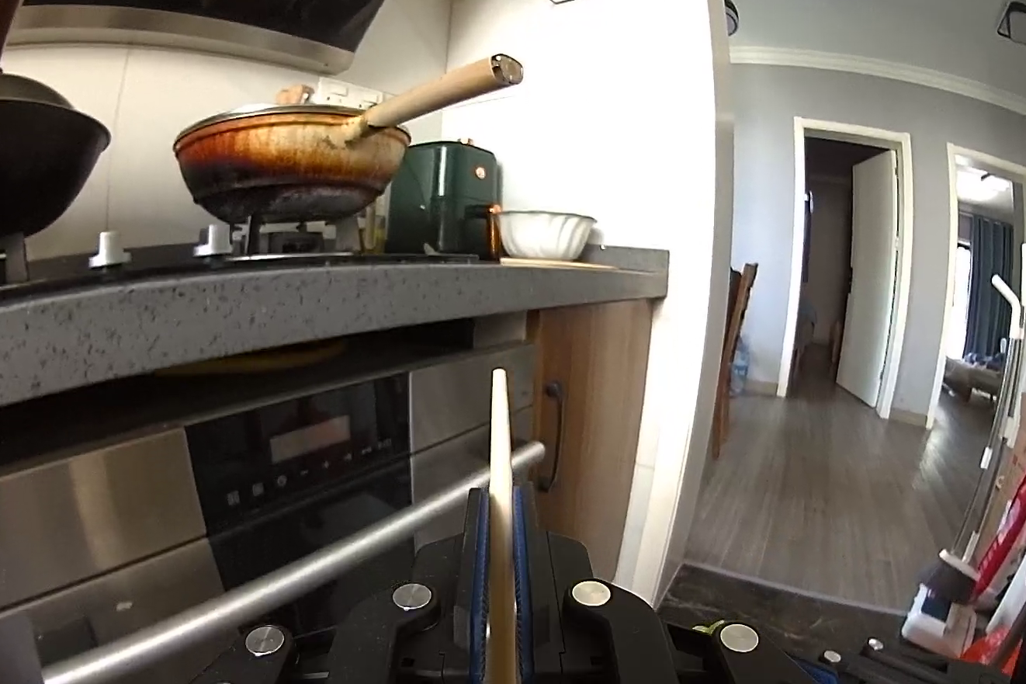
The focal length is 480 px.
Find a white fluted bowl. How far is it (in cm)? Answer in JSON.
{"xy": [546, 234], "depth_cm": 80.0}
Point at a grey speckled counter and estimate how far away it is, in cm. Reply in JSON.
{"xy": [193, 331], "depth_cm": 20.4}
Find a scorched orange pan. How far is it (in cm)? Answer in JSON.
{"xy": [294, 168], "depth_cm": 43.4}
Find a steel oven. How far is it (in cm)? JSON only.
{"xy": [317, 494], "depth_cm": 32.7}
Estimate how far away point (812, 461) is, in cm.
192.3
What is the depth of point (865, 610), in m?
0.921
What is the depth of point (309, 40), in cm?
65.5
